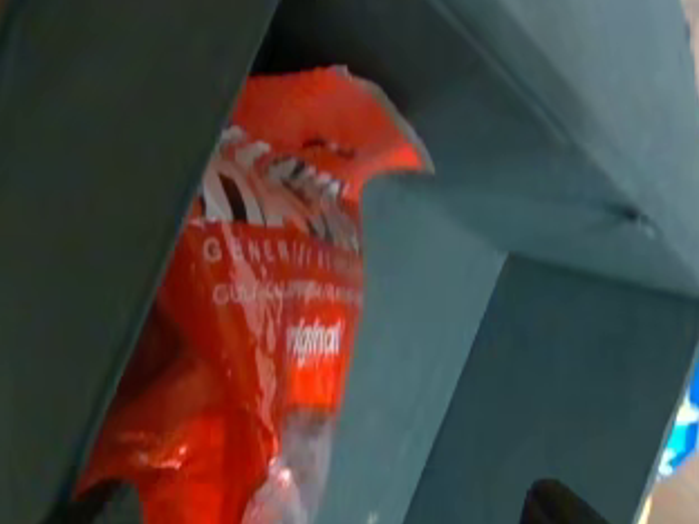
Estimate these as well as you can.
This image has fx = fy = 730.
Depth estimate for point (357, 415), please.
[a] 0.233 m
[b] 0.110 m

[a]

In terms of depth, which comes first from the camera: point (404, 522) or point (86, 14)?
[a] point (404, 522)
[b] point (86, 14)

[b]

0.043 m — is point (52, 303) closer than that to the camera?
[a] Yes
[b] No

[b]

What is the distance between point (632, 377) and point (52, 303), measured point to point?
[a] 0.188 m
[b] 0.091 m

[a]

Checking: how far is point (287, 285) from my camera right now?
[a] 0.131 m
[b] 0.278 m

[a]

